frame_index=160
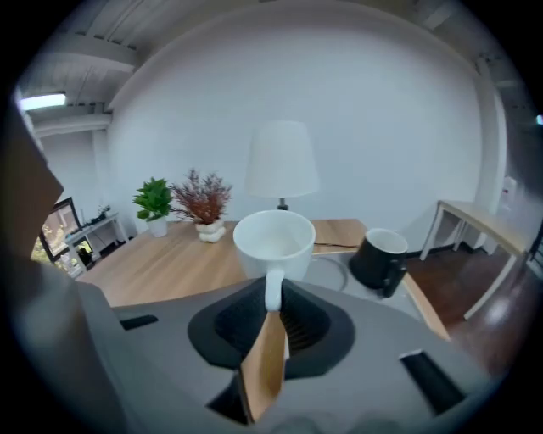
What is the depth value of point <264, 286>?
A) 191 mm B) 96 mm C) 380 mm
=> B) 96 mm
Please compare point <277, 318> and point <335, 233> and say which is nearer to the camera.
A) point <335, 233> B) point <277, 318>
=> B) point <277, 318>
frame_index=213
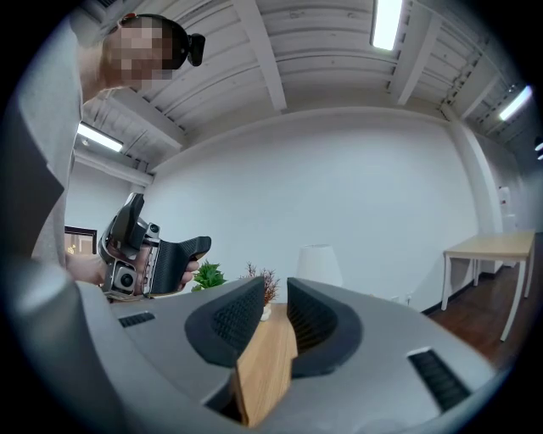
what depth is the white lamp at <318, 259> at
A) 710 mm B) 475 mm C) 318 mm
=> B) 475 mm
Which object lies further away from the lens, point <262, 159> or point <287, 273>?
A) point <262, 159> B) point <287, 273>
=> A) point <262, 159>
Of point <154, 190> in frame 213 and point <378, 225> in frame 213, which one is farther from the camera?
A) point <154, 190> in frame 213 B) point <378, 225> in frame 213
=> A) point <154, 190> in frame 213
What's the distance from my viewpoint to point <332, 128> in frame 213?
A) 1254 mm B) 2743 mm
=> A) 1254 mm
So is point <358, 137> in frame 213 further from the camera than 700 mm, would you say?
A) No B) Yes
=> B) Yes
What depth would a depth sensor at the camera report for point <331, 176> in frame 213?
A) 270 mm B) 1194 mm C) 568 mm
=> B) 1194 mm
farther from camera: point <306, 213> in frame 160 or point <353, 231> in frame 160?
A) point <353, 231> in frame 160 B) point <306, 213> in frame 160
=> B) point <306, 213> in frame 160
